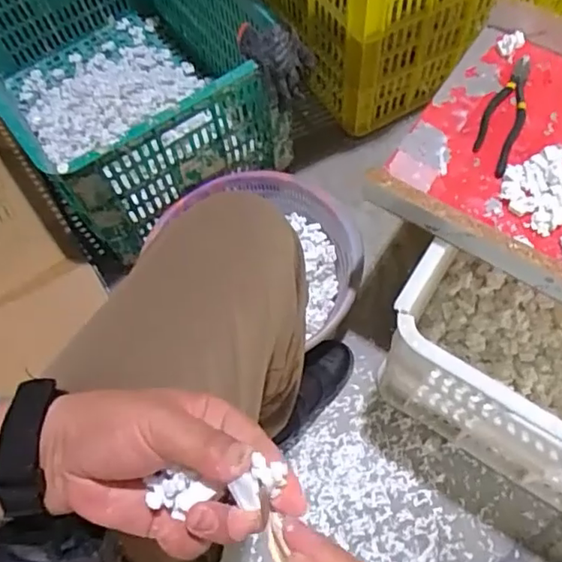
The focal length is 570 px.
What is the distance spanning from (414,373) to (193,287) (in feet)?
1.143

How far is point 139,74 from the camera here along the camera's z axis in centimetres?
115.2

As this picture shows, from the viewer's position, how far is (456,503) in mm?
850

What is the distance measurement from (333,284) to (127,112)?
0.510 m

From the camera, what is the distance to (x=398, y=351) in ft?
2.406

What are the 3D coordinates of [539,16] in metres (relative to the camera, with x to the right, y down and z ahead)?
(0.365, -0.374, 0.775)

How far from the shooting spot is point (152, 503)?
30.4 centimetres

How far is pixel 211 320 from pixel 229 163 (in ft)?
1.783

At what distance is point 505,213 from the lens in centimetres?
68.1

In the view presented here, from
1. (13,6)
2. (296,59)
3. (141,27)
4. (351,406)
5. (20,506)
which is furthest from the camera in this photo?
(141,27)

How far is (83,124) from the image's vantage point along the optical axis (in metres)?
1.046

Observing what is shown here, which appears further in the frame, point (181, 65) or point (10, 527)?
point (181, 65)

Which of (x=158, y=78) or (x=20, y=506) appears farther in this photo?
(x=158, y=78)

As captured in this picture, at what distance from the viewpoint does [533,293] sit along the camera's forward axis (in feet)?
2.849

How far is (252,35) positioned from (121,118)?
0.363 m

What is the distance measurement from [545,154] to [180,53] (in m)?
0.813

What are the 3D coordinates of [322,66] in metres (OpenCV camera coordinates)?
(0.078, -0.403, 1.044)

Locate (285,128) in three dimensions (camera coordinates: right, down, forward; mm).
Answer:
(8, -270, 990)

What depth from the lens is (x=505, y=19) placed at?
2.556ft

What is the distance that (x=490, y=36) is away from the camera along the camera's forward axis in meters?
0.786

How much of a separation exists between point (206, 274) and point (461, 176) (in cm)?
38.8

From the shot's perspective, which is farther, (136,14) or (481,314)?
(136,14)

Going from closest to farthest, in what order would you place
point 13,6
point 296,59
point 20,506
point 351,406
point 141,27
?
point 20,506
point 296,59
point 351,406
point 13,6
point 141,27
